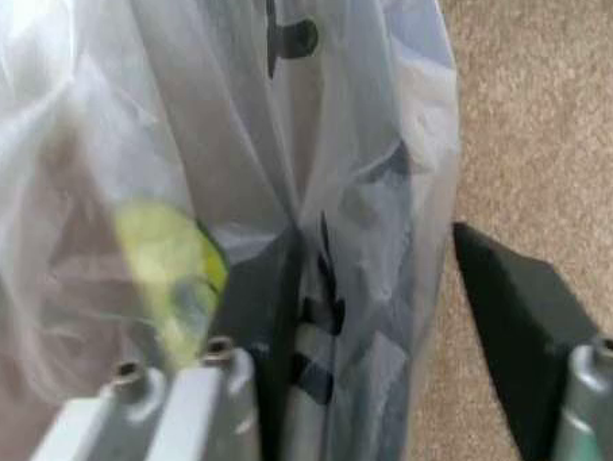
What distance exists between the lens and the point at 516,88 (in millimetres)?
348

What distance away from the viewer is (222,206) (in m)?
0.16

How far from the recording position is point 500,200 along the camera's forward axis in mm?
332

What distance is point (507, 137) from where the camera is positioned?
0.34 metres

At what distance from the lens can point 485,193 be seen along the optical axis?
33.6 centimetres

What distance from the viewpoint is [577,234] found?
0.32m

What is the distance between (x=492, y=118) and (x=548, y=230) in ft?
0.26

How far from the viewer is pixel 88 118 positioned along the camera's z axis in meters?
0.16

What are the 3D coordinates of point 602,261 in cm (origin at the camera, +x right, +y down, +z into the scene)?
(21.9, 1.7, 30.8)

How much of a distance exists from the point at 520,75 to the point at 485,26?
44 millimetres

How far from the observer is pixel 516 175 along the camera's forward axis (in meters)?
0.33

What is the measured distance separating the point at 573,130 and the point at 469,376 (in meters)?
0.17

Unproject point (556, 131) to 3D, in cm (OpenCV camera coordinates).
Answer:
(19.7, -5.8, 33.5)

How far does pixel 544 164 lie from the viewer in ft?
1.09

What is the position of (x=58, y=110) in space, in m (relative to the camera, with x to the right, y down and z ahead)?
(-0.085, -0.031, 0.158)
